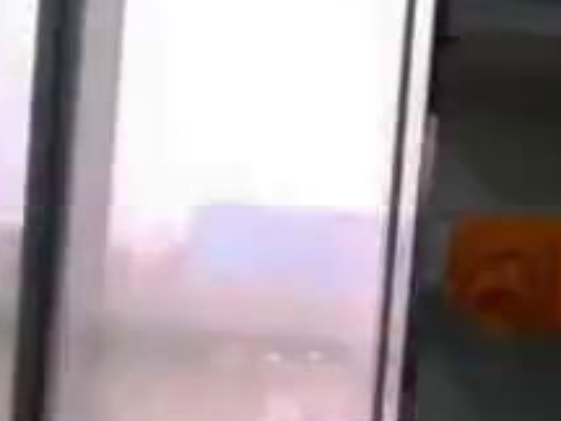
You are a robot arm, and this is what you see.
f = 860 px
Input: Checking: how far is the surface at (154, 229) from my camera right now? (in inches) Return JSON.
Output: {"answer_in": 69.2}
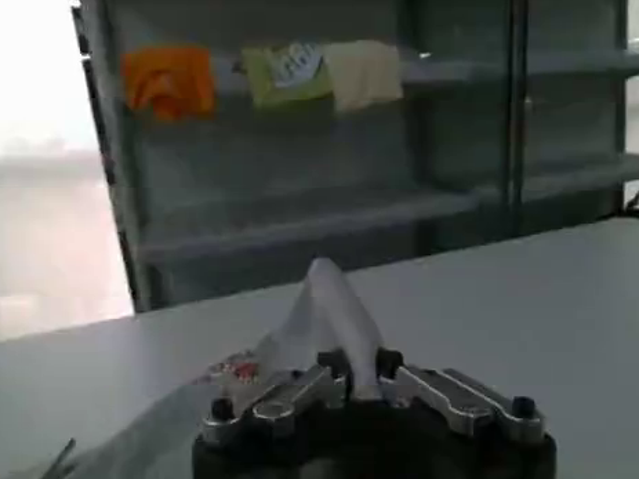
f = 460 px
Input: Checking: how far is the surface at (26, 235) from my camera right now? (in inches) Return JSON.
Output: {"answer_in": 59.4}
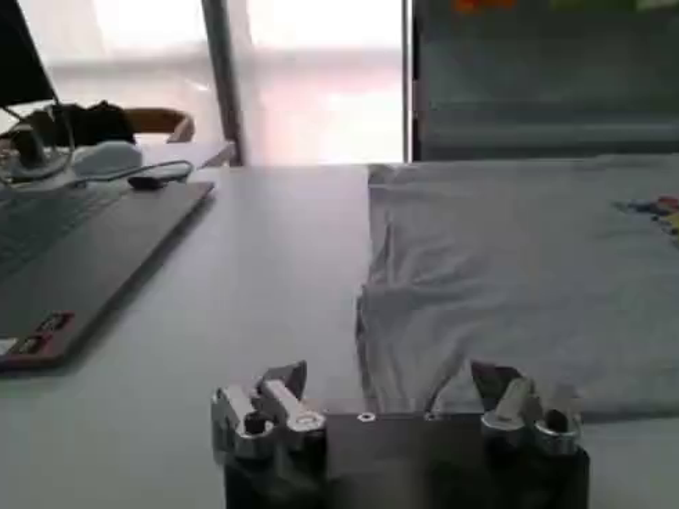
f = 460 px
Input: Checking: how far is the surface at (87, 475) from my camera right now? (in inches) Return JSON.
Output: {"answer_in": 8.1}
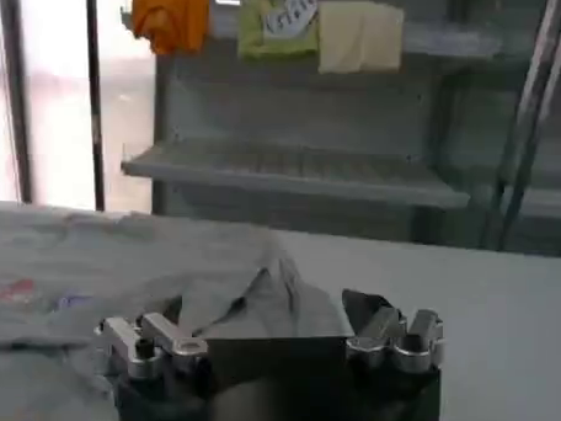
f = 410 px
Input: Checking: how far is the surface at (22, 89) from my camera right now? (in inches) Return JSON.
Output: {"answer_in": 64.1}
